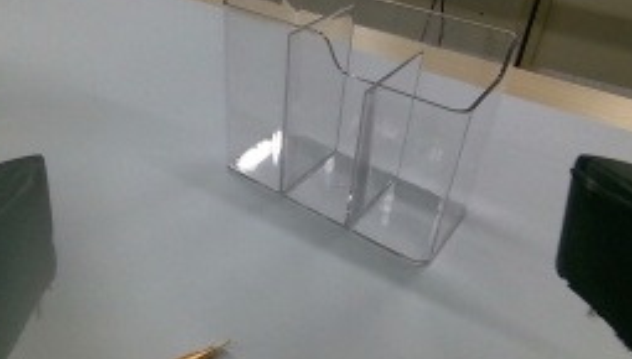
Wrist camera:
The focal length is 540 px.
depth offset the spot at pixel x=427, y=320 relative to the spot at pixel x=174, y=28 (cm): -24
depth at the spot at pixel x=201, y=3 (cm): 54
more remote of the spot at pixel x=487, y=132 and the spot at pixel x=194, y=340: spot at pixel x=487, y=132
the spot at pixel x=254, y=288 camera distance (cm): 25
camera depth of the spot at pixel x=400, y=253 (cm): 27
